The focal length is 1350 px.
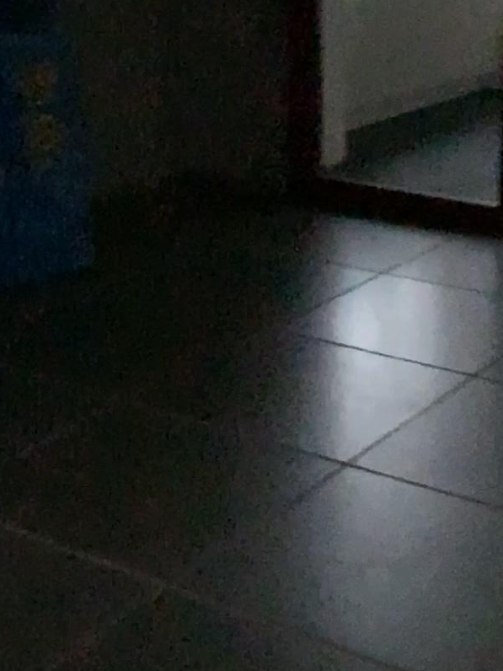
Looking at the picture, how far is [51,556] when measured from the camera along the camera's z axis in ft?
9.52

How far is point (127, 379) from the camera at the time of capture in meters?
3.82

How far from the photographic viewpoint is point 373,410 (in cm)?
356

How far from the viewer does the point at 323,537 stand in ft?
9.64

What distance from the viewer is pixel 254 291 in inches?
178

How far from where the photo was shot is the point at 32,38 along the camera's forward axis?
4.30m

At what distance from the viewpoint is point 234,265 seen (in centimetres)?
476

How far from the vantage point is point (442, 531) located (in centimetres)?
294

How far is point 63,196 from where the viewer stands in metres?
4.54
